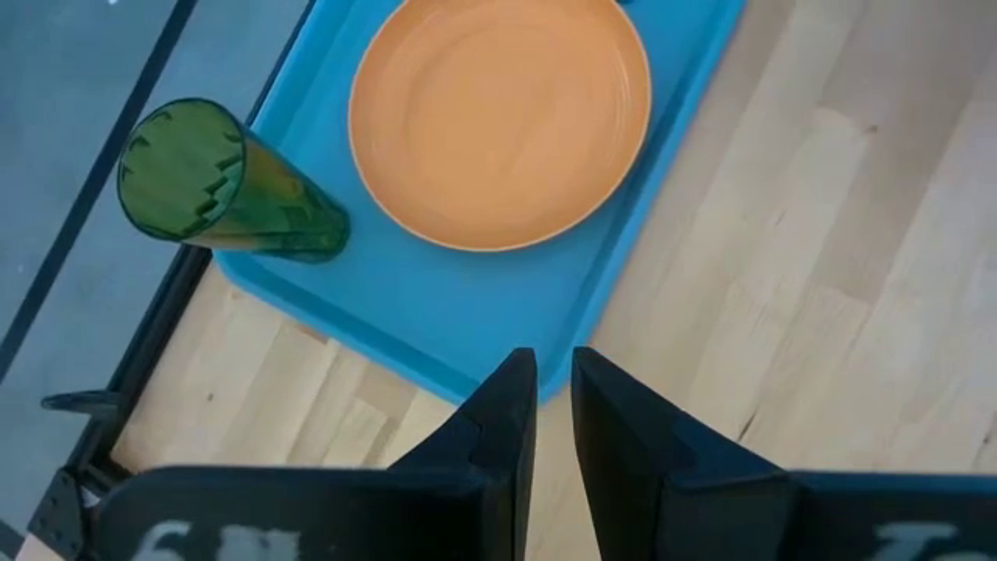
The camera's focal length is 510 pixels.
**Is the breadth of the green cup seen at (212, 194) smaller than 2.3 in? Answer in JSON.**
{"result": false}

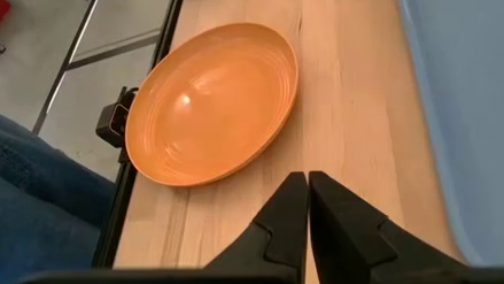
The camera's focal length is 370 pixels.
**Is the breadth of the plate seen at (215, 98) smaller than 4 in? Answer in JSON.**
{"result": false}

